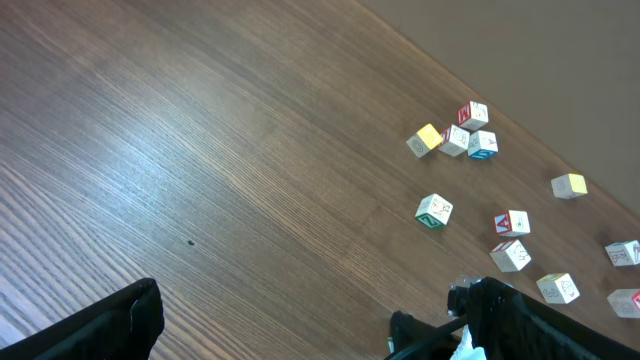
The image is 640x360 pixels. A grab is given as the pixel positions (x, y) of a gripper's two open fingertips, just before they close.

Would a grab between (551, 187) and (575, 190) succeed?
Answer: Yes

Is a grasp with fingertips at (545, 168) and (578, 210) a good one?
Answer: Yes

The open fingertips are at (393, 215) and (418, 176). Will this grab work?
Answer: No

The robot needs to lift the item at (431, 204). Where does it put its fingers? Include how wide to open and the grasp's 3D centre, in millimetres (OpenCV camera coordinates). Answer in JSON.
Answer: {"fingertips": [[410, 189], [448, 239]], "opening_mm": 81, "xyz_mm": [142, 43, 425]}

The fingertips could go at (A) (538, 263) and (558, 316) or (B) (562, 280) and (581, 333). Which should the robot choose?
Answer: A

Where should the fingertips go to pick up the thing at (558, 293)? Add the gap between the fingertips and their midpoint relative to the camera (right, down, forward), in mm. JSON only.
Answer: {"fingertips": [[549, 267], [551, 310]], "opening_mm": 58, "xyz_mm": [314, 147, 438]}

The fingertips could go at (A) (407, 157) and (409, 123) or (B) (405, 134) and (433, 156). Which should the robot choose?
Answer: B

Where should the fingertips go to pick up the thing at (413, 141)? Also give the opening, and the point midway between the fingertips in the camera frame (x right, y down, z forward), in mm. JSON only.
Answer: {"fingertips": [[418, 124], [422, 164]], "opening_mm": 63, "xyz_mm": [141, -53, 460]}

